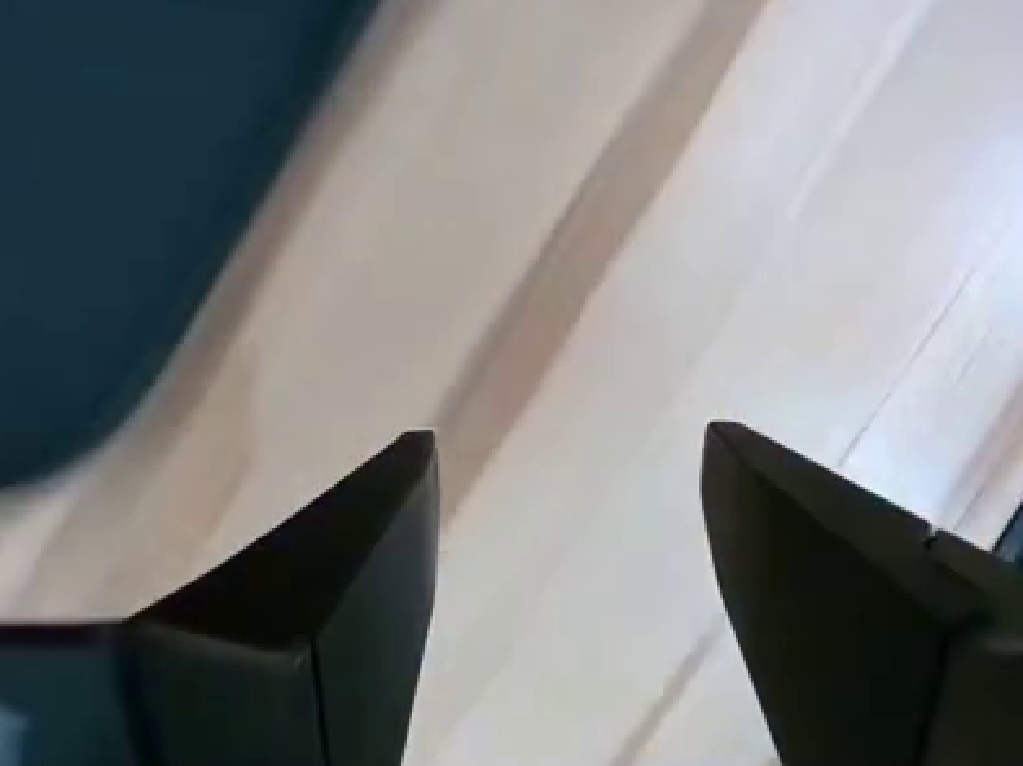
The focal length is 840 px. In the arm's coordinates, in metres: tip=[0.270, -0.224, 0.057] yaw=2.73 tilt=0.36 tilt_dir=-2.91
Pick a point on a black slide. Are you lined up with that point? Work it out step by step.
Black slide: pixel (11, 42)
Where the gripper would land: (463, 374)
Offset right in the picture: about -0.077 m
Offset up in the picture: about 0.062 m
Picture right, in the arm's axes = (cos(yaw), sin(yaw)) = (cos(2.73), sin(2.73)) = (-0.916, 0.400)
Picture up, in the arm's axes = (-sin(yaw), cos(yaw)) = (-0.400, -0.916)
Move = offset right * picture right + offset up * picture up = -0.077 * (-0.916, 0.400) + 0.062 * (-0.400, -0.916) = (0.046, -0.088) m
Target = tip + move = (0.270, -0.224) + (0.046, -0.088) = (0.316, -0.312) m
Length of the move = sqrt(0.046^2 + (-0.088)^2) = 0.099 m
Lined up (within 0.02 m)? 0.099 >= 0.02, so no
